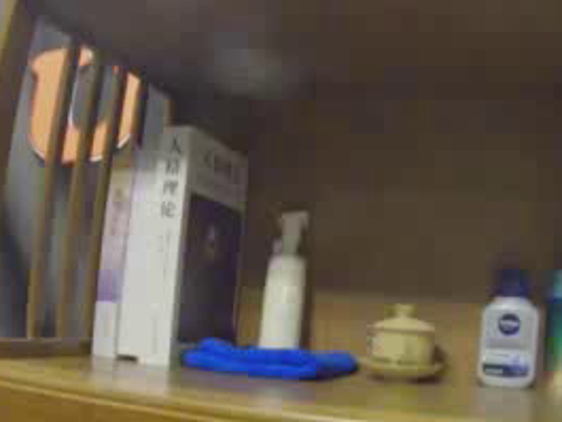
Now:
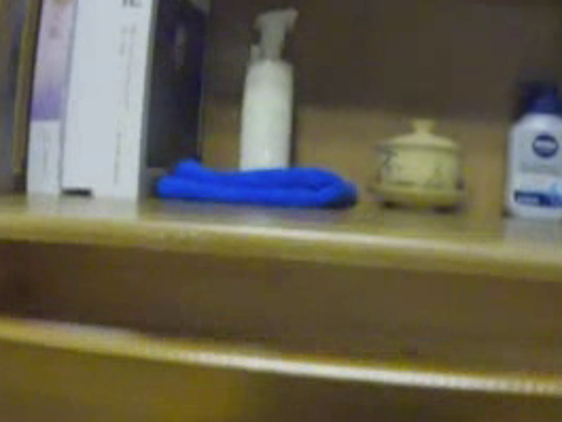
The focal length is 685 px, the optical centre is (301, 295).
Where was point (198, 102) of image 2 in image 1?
[232, 287]
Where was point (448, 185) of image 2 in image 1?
[421, 361]
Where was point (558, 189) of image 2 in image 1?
[521, 361]
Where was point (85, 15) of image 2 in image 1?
[136, 219]
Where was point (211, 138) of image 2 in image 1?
[242, 316]
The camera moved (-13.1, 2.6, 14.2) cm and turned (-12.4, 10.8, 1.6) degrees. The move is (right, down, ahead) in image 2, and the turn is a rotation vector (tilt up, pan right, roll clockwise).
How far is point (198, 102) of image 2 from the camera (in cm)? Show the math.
Same point in image 1: (232, 287)
Lens distortion: too large to triangulate
Estimated depth ≈ 60.4 cm
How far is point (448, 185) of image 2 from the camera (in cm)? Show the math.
Same point in image 1: (421, 361)
Lens distortion: too large to triangulate
Estimated depth ≈ 54.5 cm
